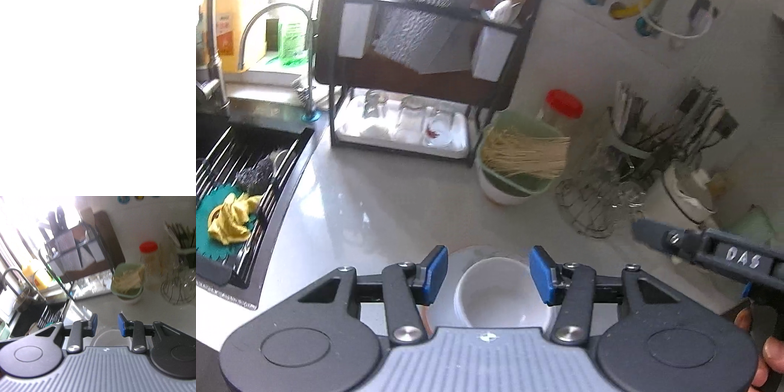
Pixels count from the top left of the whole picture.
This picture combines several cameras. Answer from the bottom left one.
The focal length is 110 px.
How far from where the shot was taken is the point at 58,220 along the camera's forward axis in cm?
33.4

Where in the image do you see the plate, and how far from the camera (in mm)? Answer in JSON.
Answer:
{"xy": [111, 338], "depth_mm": 332}

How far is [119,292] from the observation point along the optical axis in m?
0.43

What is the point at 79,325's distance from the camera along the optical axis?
0.295 feet

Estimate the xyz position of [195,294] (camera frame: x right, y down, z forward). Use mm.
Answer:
(403, 7, 332)

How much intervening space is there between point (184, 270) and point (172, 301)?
0.458ft

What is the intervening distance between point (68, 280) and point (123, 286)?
318 mm

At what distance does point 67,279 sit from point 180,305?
1.851 feet

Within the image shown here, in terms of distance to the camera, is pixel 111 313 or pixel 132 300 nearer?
pixel 132 300

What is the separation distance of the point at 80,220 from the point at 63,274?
0.29 m

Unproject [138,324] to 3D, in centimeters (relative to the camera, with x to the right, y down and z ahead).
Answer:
(3.4, 2.6, 9.0)

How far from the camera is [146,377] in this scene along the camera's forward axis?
0.114 feet

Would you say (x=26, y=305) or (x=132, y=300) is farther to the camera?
(x=26, y=305)

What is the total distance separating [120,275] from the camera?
447mm

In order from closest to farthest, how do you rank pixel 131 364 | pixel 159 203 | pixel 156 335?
pixel 131 364 < pixel 156 335 < pixel 159 203

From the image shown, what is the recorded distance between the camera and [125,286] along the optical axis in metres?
0.41

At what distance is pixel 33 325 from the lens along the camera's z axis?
3.005ft

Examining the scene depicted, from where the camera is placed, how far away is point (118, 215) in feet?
1.36
